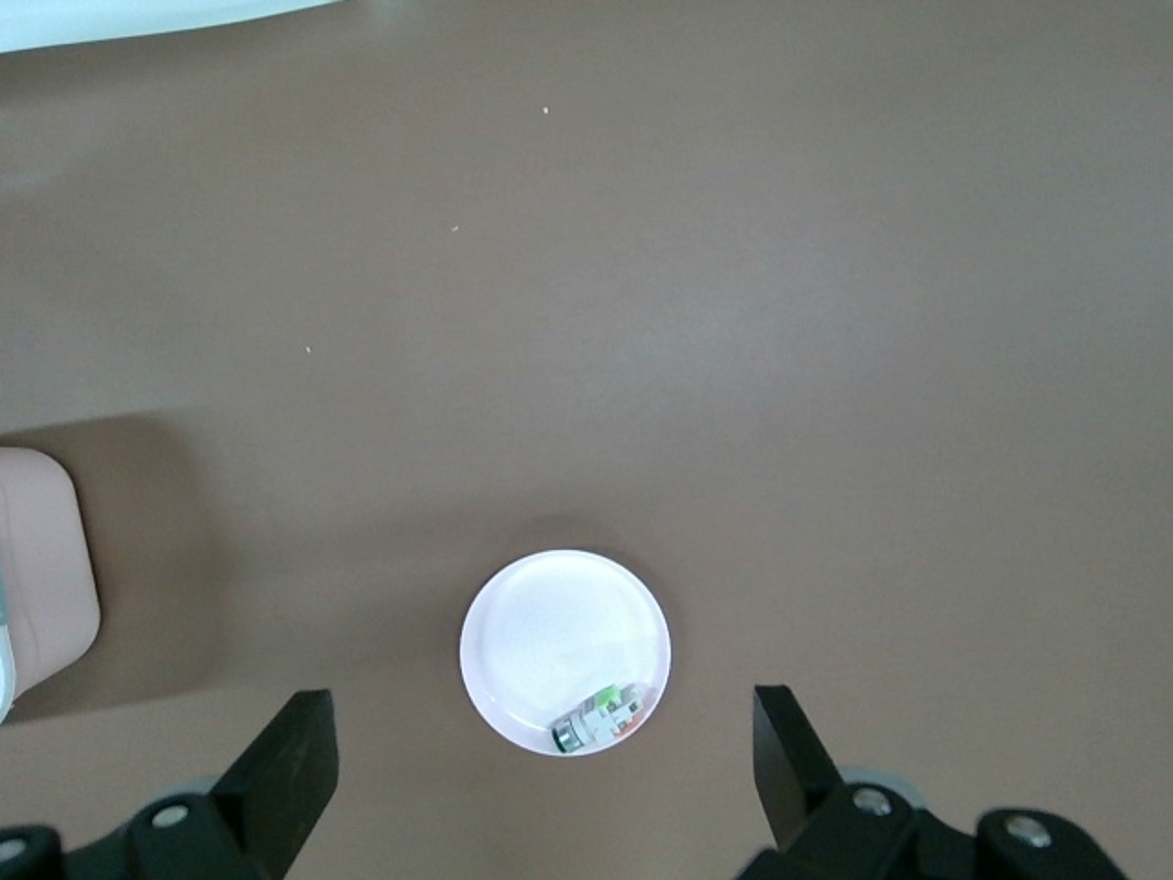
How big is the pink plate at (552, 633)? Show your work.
True span: about 18.5 cm
Opposite edges: (459, 653), (669, 653)
Apparent span = 669 - 459 = 210 px
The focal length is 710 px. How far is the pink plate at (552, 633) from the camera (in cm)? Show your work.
Depth = focal length * true span / apparent span = 710 * 18.5 / 210 = 62.5 cm
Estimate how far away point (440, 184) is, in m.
0.616
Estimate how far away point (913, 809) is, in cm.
10.1
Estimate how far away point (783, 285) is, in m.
0.620
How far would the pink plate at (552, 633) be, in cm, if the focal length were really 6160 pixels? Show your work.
Depth = focal length * true span / apparent span = 6160 * 18.5 / 210 = 542.7 cm
